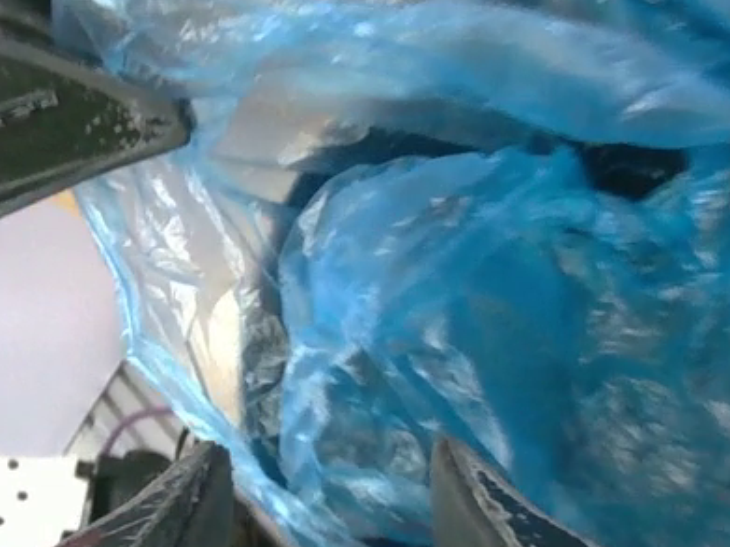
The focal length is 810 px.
The z-distance from the camera to the bag at (603, 316) is twenty centimetres.
The vector from the point at (75, 15) to the bag at (603, 316) has a length of fifteen centimetres.
Looking through the camera, the point at (348, 56) is about nineteen centimetres away.
The vector from the point at (348, 56) to the point at (723, 458) has a length of thirteen centimetres.
The point at (75, 15) is at a depth of twenty-one centimetres.
The image puts the point at (723, 458) at a depth of eighteen centimetres.
The z-distance from the camera to the point at (639, 510) is nineteen centimetres.
